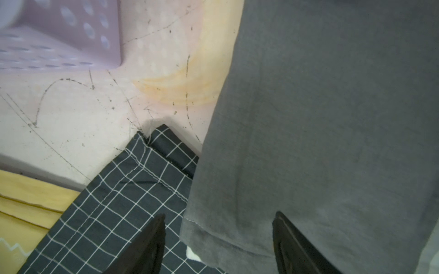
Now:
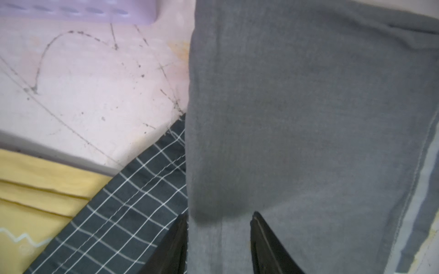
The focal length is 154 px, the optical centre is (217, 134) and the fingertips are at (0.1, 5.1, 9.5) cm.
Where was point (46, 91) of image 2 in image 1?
[42, 125]
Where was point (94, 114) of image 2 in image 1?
[76, 141]
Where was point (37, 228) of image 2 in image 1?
[26, 238]
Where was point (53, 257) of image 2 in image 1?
[33, 266]
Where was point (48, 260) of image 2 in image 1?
[29, 269]
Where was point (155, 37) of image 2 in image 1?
[122, 77]
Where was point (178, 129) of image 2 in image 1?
[131, 146]
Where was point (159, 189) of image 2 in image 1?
[116, 202]
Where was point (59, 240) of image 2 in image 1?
[37, 250]
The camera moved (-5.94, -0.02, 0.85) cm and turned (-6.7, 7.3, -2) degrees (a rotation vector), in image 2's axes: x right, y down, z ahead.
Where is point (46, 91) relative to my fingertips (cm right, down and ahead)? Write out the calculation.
Match in image 1: (42, 125)
Lens distortion: small
Without the rotation = (42, 125) rotated by (6.7, -7.3, 2) degrees = (-14, 96)
Parallax in x = -14 - 46 = -60 px
Pixels from centre = -14 - 217 = -231 px
Depth = (focal length * move right - pixels from centre * move ahead) / parallax = (154 * (-5.94) - (-231) * 0.85) / (-60) = (-914.76 - (-196.35)) / (-60) = -718.41 / (-60) = 12.0 cm
Right of the camera ~ -13.4 cm
Down from the camera ~ -3.2 cm
From the fingertips = (right, down, depth) - fingertips = (-13.4, -3.2, 12.0) - (0.1, 5.1, 9.5) = (-13.5, -8.3, 2.5) cm
Between the fingers? no
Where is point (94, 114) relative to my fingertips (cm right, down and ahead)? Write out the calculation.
Match in image 1: (76, 141)
Lens distortion: small
Without the rotation = (76, 141) rotated by (6.7, -7.3, 2) degrees = (34, 117)
Parallax in x = 34 - 94 = -60 px
Pixels from centre = 34 - 217 = -183 px
Depth = (focal length * move right - pixels from centre * move ahead) / parallax = (154 * (-5.94) - (-183) * 0.85) / (-60) = (-914.76 - (-155.55)) / (-60) = -759.21 / (-60) = 12.7 cm
Right of the camera = (x - centre x) * depth / focal length = (94 - 217) * 12.7 / 154 = -10.1 cm
Down from the camera = (y - centre y) * depth / focal length = (114 - 134) * 12.7 / 154 = -1.6 cm
From the fingertips = (right, down, depth) - fingertips = (-10.1, -1.6, 12.7) - (0.1, 5.1, 9.5) = (-10.2, -6.7, 3.2) cm
Between the fingers? no
